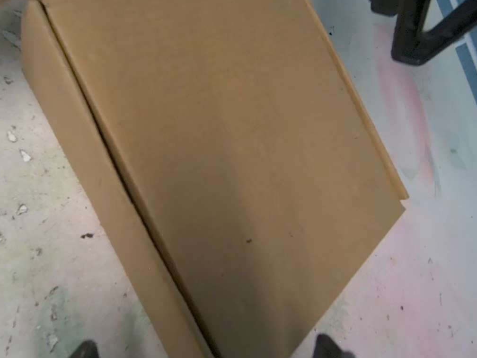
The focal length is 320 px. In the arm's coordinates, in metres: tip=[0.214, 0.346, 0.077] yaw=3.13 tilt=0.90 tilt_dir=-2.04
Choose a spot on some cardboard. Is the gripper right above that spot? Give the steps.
Cardboard: pixel (188, 78)
Spot straight below the gripper: (129, 328)
Error right in the image ≈ 0.003 m
Error up in the image ≈ 0.095 m
Image right, in the arm's axes = (cos(yaw), sin(yaw)) = (cos(3.13), sin(3.13)) = (-1.000, 0.012)
Image up, in the arm's axes = (-sin(yaw), cos(yaw)) = (-0.012, -1.000)
Move = error right × image right + error up × image up = 0.003 × (-1.000, 0.012) + 0.095 × (-0.012, -1.000) = (-0.004, -0.095) m
New position = tip + move = (0.214, 0.346) + (-0.004, -0.095) = (0.210, 0.251) m
Distance to move = √((-0.004)² + (-0.095)²) = 0.095 m
Lined up (within 0.02 m)? 0.095 ≥ 0.02, so no
